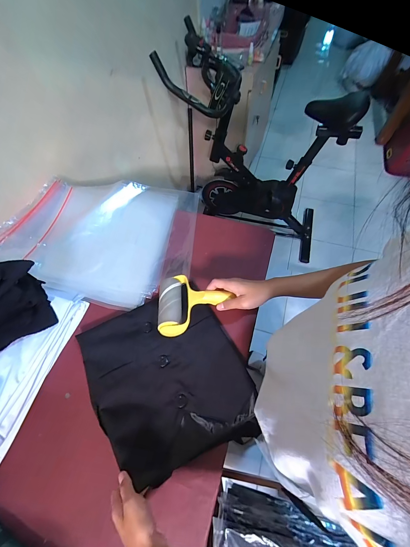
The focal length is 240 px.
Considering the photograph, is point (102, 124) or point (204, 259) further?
point (102, 124)

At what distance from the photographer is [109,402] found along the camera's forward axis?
0.43m

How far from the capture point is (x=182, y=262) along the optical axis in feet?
1.93

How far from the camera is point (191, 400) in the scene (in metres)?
0.44

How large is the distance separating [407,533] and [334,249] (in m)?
1.77

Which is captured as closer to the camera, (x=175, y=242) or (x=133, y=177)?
(x=175, y=242)

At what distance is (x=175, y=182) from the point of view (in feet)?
5.13

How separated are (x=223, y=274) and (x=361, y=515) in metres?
0.45

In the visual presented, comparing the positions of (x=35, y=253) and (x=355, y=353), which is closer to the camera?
(x=355, y=353)

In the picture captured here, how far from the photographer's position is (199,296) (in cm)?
45.9

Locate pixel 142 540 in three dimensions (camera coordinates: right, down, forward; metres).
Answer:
(-0.071, 0.306, 0.280)

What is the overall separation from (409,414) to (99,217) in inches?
26.74

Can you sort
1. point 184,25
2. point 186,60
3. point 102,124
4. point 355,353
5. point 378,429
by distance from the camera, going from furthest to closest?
1. point 186,60
2. point 184,25
3. point 102,124
4. point 355,353
5. point 378,429

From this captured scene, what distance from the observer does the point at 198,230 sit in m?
0.60

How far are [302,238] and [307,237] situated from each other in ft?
0.10

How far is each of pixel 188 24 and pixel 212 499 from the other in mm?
1818

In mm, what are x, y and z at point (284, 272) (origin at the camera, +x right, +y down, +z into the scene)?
(506, -8, 1551)

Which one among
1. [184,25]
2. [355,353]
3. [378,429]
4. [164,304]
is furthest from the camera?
[184,25]

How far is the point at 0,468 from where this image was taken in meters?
0.41

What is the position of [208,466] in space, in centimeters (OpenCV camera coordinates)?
(0.6, 31.9, 40.4)

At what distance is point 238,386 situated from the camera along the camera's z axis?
44.5 cm

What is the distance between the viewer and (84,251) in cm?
60.3

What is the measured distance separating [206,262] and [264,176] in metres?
2.19
